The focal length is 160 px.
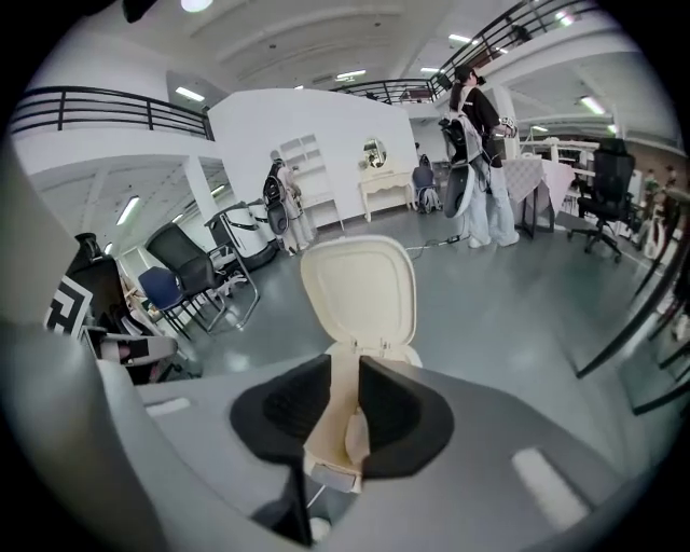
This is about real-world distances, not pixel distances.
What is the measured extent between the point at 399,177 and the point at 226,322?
11.307 feet

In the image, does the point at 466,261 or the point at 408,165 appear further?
the point at 408,165

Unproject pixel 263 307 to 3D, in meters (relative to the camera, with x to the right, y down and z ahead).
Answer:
(-0.778, 0.289, 1.398)

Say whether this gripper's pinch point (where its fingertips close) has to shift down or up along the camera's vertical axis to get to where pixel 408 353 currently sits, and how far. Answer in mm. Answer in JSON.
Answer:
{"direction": "down", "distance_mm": 101}

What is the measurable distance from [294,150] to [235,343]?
3.351m

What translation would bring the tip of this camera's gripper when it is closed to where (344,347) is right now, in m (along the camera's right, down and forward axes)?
(-0.001, 0.108, 0.246)

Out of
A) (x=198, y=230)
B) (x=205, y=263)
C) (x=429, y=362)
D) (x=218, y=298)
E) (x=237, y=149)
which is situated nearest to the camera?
(x=429, y=362)

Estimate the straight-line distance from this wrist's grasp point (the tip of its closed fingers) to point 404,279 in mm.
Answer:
167

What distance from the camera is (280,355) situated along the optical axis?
0.881 m

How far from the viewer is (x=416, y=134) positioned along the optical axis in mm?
4497

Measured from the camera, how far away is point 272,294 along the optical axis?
5.167ft

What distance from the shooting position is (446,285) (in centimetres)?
100.1

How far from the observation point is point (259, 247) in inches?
95.53

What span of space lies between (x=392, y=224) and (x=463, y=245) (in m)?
1.311

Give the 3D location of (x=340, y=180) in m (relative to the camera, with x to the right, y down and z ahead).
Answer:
(-0.155, -1.925, 2.993)

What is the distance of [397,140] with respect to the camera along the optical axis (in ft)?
8.780

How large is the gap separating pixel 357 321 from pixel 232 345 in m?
1.246

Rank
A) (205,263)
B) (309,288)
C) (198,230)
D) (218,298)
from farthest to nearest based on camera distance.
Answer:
(198,230), (218,298), (205,263), (309,288)

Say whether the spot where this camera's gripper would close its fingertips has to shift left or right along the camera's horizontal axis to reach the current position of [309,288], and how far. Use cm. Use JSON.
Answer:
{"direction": "left", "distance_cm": 6.2}

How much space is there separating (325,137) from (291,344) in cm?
348.4

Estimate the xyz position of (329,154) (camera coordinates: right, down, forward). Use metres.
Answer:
(-0.358, -2.364, 2.724)

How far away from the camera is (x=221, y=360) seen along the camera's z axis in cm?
92.7

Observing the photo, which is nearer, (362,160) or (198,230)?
(362,160)

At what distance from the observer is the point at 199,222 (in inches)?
192.06

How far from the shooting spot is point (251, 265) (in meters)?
2.389

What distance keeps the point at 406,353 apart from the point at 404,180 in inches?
129.67
